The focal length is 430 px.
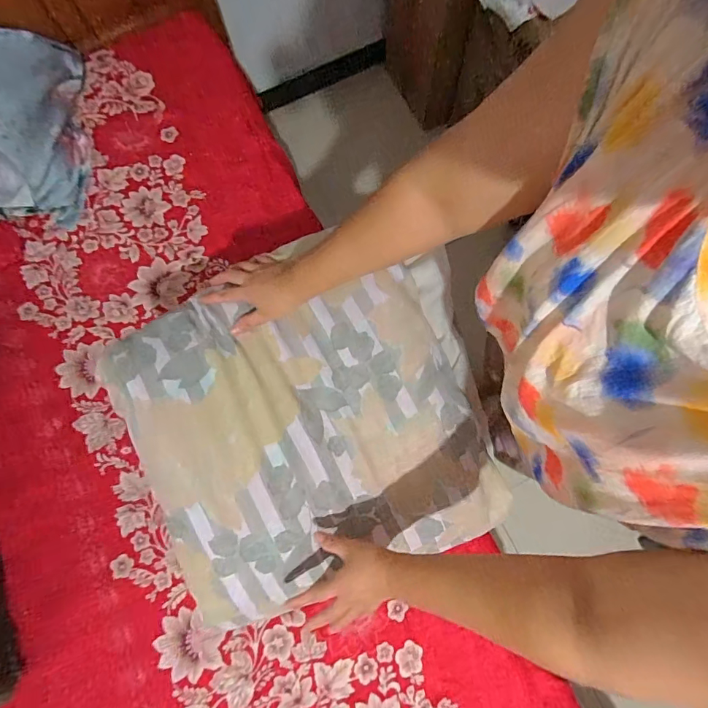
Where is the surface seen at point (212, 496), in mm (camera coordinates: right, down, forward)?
(-188, 189, 572)

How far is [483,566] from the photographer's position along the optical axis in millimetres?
443

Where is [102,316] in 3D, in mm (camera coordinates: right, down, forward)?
(-540, -81, 926)

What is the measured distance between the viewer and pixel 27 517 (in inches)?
32.20

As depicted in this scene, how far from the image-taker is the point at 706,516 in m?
0.234

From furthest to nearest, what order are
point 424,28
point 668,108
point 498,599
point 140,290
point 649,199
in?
1. point 424,28
2. point 140,290
3. point 498,599
4. point 649,199
5. point 668,108

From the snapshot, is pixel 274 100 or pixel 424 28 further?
pixel 274 100

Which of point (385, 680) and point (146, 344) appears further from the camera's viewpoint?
point (385, 680)

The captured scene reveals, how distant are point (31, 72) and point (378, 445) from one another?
1.093 metres

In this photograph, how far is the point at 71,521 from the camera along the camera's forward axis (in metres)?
0.843

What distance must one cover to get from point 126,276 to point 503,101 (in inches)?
34.46

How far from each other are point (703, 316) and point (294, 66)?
1.554 meters

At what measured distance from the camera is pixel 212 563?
57.1 centimetres

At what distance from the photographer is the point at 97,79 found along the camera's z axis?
1.020 m

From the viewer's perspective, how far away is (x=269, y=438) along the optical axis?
23.34 inches

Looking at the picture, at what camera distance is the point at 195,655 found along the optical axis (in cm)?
78.0

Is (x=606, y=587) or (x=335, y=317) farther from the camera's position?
(x=335, y=317)

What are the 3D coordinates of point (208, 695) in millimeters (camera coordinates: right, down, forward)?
(-258, 604, 763)

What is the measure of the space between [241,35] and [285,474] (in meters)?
1.254

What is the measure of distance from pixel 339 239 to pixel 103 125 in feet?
2.817

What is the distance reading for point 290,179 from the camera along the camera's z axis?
0.979 metres

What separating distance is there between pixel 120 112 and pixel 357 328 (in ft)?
2.846

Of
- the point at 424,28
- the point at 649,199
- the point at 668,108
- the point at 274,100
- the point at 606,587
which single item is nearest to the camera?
the point at 668,108
